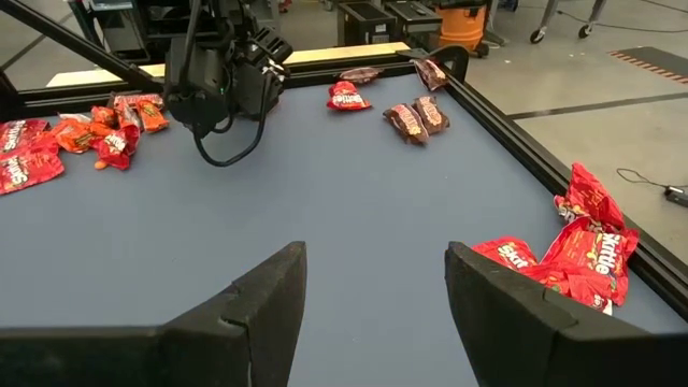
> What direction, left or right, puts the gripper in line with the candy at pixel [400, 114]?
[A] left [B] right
B
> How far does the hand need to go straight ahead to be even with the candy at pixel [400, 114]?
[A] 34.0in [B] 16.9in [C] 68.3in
B
